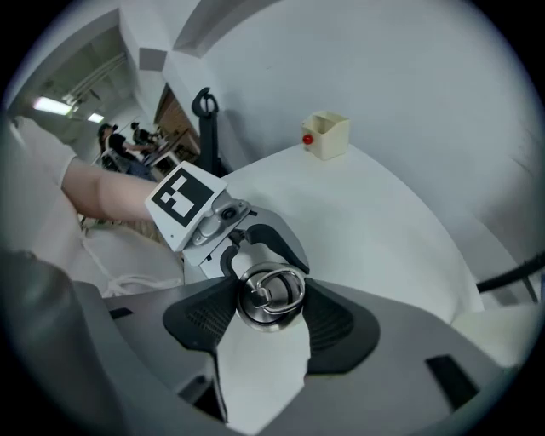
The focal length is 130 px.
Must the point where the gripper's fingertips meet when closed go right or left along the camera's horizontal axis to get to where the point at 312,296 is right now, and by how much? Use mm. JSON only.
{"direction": "right", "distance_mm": 34}

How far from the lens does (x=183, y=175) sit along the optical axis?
12.7 cm

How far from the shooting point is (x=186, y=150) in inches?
93.25

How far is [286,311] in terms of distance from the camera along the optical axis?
83 mm

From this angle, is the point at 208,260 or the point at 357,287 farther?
the point at 357,287

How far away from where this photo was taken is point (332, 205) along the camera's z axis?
278mm

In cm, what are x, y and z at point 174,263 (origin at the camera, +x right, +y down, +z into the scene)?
(-25.7, 12.3, 27.3)

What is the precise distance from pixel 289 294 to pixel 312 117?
0.474m

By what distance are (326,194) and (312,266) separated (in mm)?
174

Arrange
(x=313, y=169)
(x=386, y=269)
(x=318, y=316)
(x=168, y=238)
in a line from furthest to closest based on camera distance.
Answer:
1. (x=313, y=169)
2. (x=386, y=269)
3. (x=168, y=238)
4. (x=318, y=316)

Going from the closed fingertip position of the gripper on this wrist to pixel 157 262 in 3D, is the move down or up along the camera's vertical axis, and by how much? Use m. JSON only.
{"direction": "down", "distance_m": 0.054}

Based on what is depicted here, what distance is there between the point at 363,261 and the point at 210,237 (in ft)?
0.828

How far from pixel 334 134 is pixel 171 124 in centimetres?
316.0

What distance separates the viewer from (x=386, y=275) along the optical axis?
0.570ft

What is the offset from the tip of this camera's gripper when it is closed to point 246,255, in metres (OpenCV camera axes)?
(-0.051, 0.034, 0.163)

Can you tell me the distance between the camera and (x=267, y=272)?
0.316 ft

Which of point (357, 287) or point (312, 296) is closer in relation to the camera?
point (312, 296)

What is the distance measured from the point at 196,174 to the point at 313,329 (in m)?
0.187

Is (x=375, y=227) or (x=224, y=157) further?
(x=224, y=157)

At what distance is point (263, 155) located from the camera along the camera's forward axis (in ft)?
3.455

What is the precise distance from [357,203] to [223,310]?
1.010 ft

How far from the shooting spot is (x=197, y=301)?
0.052 meters

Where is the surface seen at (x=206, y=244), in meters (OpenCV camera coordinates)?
(-0.081, 0.035, 0.143)

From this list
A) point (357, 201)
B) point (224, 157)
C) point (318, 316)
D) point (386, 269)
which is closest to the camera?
point (318, 316)

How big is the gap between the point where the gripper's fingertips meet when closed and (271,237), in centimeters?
8.0

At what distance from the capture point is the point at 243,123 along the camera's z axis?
2.902 ft

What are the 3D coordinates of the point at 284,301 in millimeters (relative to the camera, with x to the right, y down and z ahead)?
(9, 65, 87)
